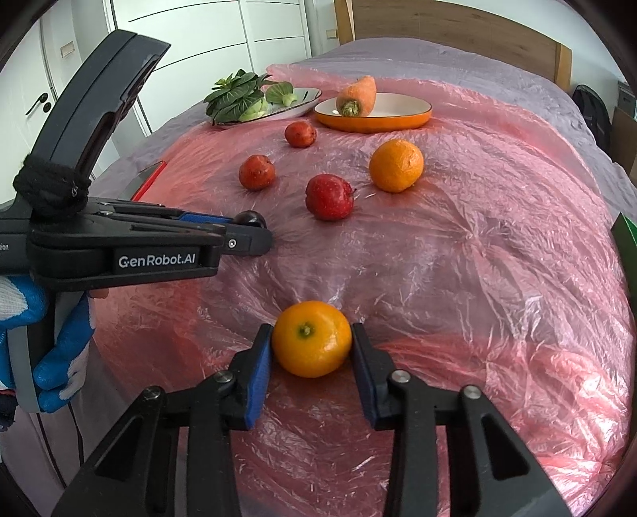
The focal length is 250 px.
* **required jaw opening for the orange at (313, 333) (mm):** 34
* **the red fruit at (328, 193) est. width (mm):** 32
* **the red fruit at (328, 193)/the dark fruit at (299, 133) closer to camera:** red fruit
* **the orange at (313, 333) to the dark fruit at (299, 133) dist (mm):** 213
